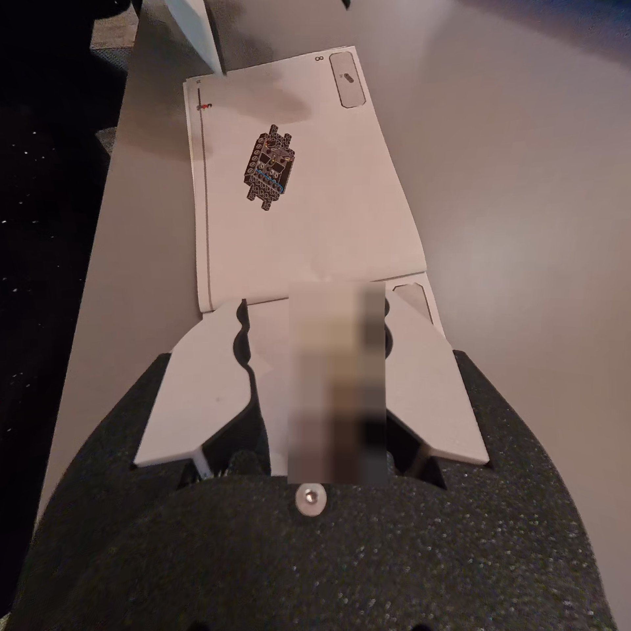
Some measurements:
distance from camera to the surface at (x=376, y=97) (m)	0.18
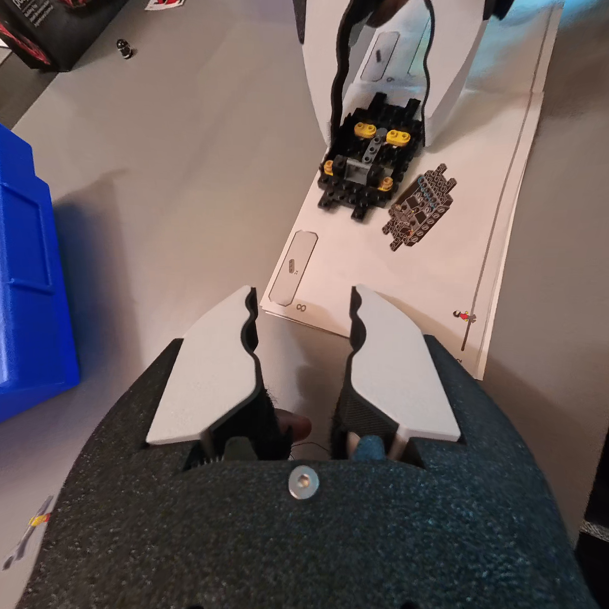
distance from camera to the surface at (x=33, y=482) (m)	0.16
